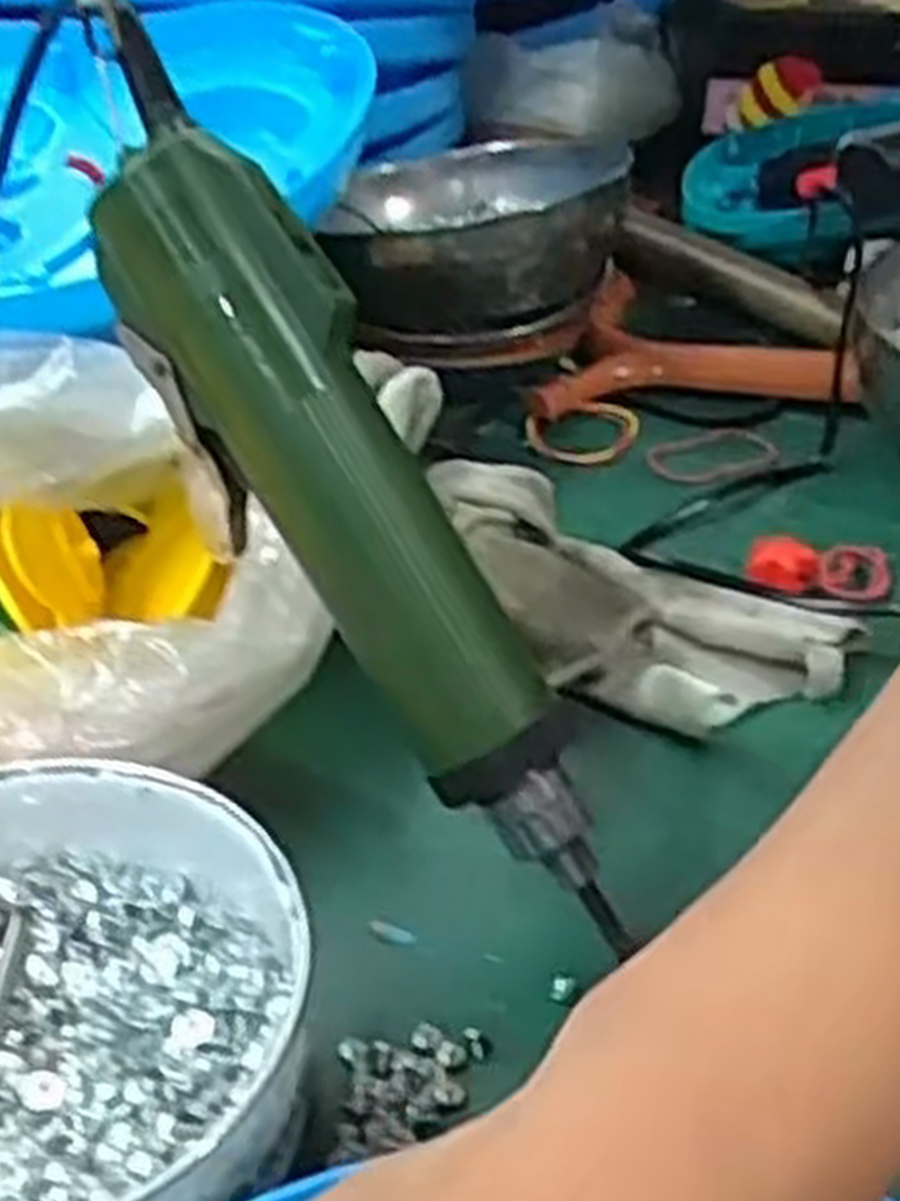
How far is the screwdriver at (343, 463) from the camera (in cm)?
38.9
